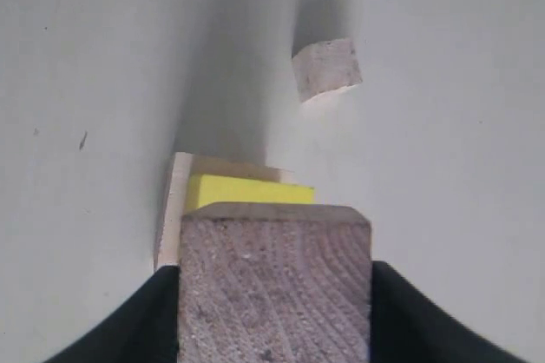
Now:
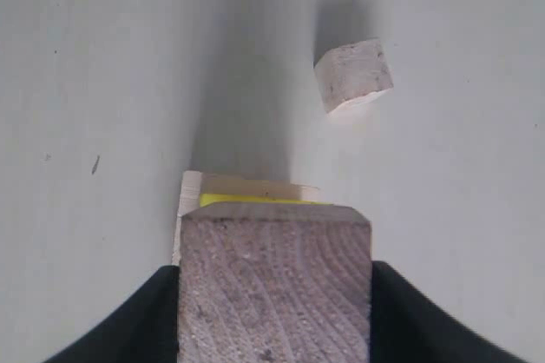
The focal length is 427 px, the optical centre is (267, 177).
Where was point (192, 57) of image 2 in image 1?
[178, 43]
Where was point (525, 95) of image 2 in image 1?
[476, 95]
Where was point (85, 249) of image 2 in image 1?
[72, 222]
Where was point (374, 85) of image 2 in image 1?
[346, 80]
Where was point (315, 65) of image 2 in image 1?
[293, 58]
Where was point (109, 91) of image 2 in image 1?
[97, 72]
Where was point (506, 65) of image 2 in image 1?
[461, 67]
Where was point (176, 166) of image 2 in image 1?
[160, 146]
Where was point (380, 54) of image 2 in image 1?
[353, 52]
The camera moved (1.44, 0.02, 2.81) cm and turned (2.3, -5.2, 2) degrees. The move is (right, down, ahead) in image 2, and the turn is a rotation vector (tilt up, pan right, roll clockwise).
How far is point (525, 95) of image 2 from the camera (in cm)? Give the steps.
Match in image 1: (476, 95)
Lens distortion: small
With the camera's turn undone = (476, 95) rotated by (-2.3, 5.2, -2) degrees = (522, 101)
Disparity in y = 101 - 95 = 6 px, too small to triangulate
Depth by eye ≈ 38.5 cm
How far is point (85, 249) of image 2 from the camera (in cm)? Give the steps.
Match in image 1: (72, 222)
Lens distortion: small
With the camera's turn undone = (72, 222) rotated by (-2.3, 5.2, -2) degrees = (118, 243)
Disparity in x = 118 - 85 = 33 px
Pixels from centre = 118 - 267 = -149 px
Depth = (focal length * move right - pixels from centre * move ahead) / disparity = (427 * 1.44 - (-149) * 2.81) / 33 = (614.88 - (-418.69)) / 33 = 1033.57 / 33 = 31.3 cm
